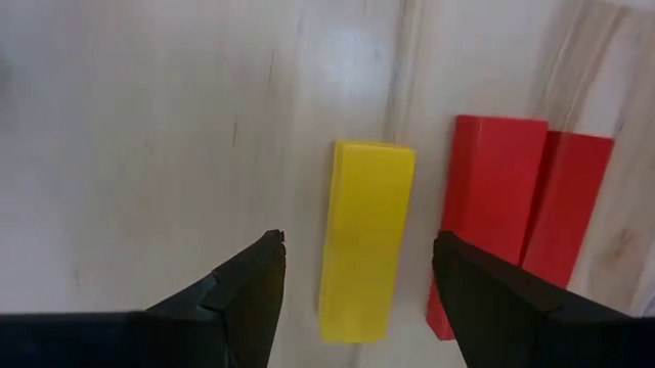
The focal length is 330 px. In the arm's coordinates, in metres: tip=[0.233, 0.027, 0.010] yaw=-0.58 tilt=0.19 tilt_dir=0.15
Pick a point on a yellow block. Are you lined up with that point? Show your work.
Yellow block: pixel (365, 240)
Spot straight below the gripper: (357, 238)
Offset right in the image ≈ 0.003 m
Offset up in the image ≈ -0.001 m
Image right, in the arm's axes = (cos(yaw), sin(yaw)) = (cos(-0.58), sin(-0.58)) = (0.836, -0.548)
Image up, in the arm's axes = (-sin(yaw), cos(yaw)) = (0.548, 0.836)
Move = offset right × image right + offset up × image up = 0.003 × (0.836, -0.548) + (-0.001) × (0.548, 0.836) = (0.002, -0.002) m
Goal = tip + move = (0.233, 0.027) + (0.002, -0.002) = (0.235, 0.025) m
Length of the move = √(0.002² + (-0.002)²) = 0.003 m
Lined up (within 0.02 m)? 0.003 < 0.02, so yes
